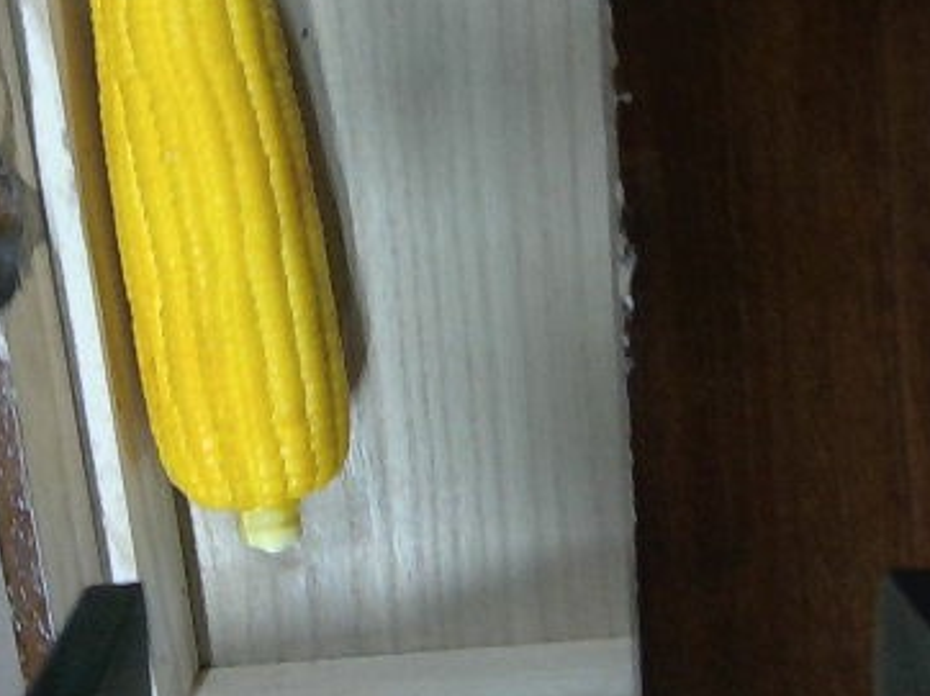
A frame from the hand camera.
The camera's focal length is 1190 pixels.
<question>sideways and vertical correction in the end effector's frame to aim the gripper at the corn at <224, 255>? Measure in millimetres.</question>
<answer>57 to the left, 25 up</answer>
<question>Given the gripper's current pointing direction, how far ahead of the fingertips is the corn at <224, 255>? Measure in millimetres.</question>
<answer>123</answer>
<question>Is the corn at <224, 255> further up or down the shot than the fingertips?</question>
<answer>up</answer>
